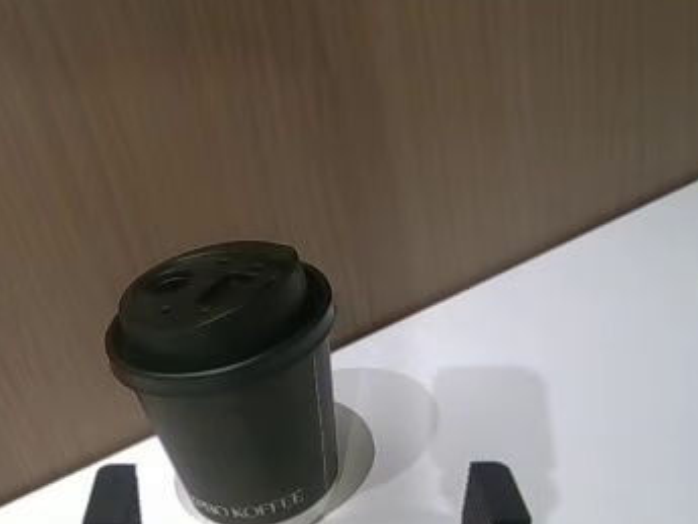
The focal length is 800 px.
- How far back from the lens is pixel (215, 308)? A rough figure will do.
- 28 cm
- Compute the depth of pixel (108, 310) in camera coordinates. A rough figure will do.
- 37 cm
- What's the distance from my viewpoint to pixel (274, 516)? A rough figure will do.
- 31 cm
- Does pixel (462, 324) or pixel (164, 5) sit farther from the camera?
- Pixel (462, 324)
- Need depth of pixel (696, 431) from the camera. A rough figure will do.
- 34 cm
